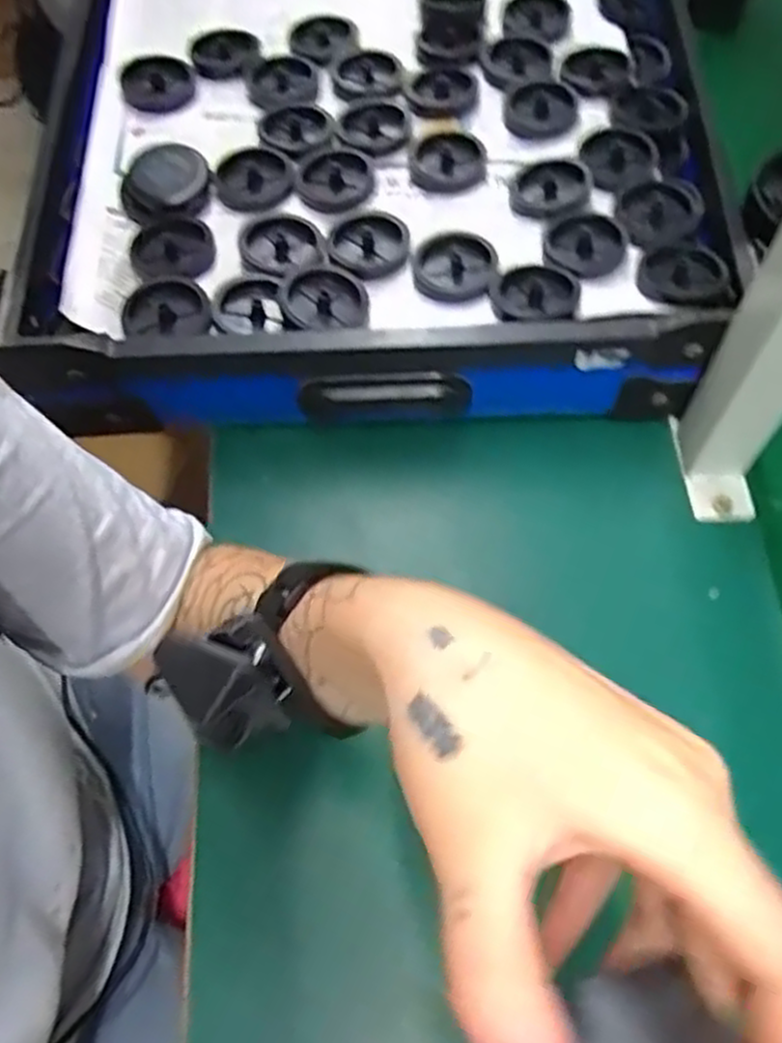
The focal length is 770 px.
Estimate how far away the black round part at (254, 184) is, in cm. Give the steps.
Edge pixels: (214, 180), (293, 180)
True span ≈ 5.3 cm
Apparent span = 293 - 214 = 79 px
Distance = focal length * true span / apparent span = 770 * 5.3 / 79 = 51.7 cm
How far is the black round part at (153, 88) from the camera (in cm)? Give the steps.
Edge pixels: (120, 85), (195, 85)
True span ≈ 5.4 cm
Apparent span = 195 - 120 = 75 px
Distance = focal length * true span / apparent span = 770 * 5.4 / 75 = 55.4 cm
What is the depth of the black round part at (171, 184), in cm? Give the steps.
Edge pixels: (121, 184), (209, 184)
True span ≈ 5.7 cm
Apparent span = 209 - 121 = 88 px
Distance = focal length * true span / apparent span = 770 * 5.7 / 88 = 49.9 cm
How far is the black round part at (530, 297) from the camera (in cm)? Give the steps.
Edge pixels: (491, 293), (580, 293)
True span ≈ 5.4 cm
Apparent span = 580 - 491 = 89 px
Distance = focal length * true span / apparent span = 770 * 5.4 / 89 = 46.7 cm
